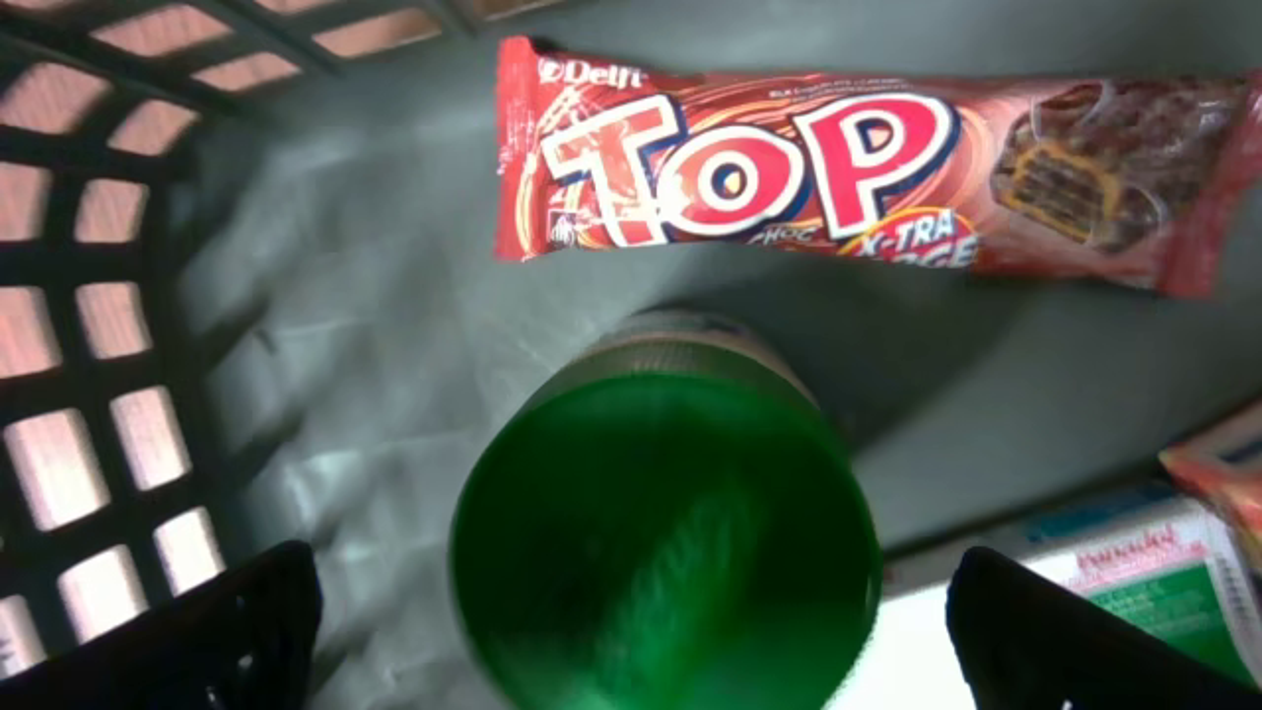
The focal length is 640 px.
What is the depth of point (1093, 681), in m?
0.07
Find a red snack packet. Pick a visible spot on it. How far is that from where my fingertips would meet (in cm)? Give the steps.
Where the fingertips would meet: pixel (629, 582), depth ≈ 9.5 cm
Red snack packet: pixel (996, 176), depth ≈ 14.4 cm
Forward = object depth - fingertip depth = 14.4 - 9.5 = 4.9 cm
Right of the fingertips ≈ 8.3 cm
Down from the fingertips ≈ -7.4 cm
Total distance = sqrt(forward^2 + right^2 + down^2) = sqrt(4.9^2 + 8.3^2 + (-7.4)^2) = 12.2 cm
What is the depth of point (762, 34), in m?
0.16
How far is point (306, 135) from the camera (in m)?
0.17
